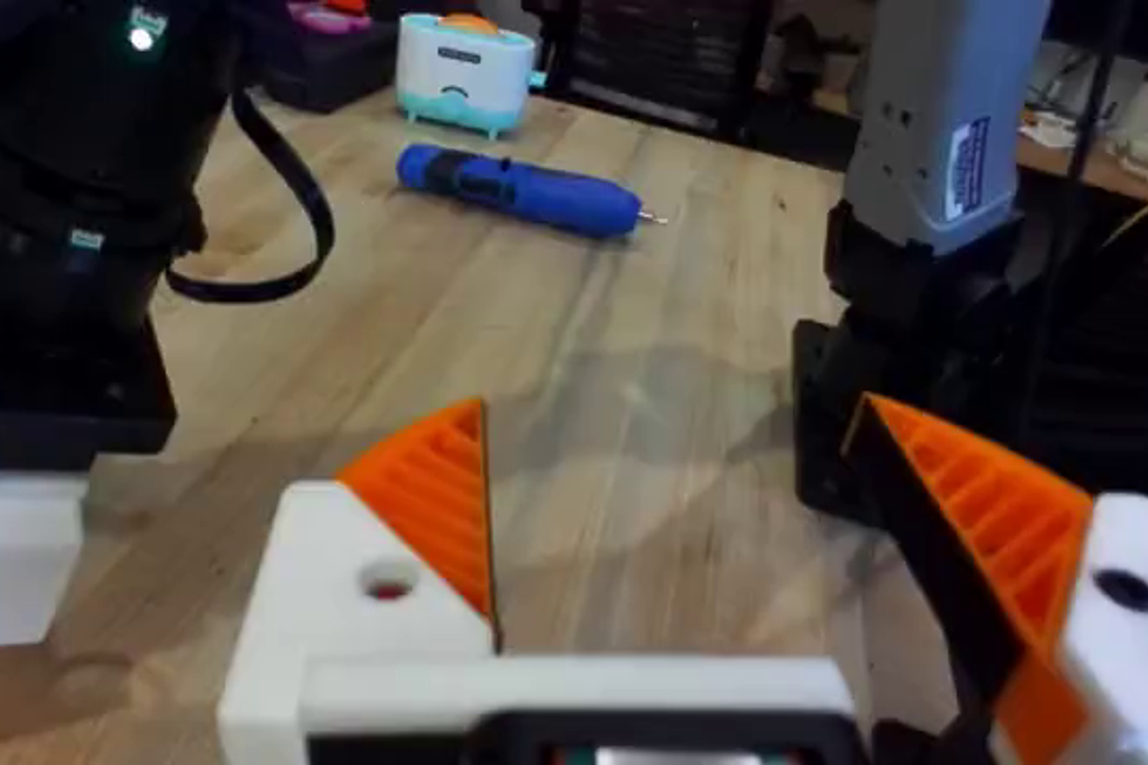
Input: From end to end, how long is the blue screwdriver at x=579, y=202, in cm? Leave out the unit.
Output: 23.1
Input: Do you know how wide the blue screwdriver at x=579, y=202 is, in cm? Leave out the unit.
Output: 4.4
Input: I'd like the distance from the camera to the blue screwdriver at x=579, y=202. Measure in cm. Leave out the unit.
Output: 62.3
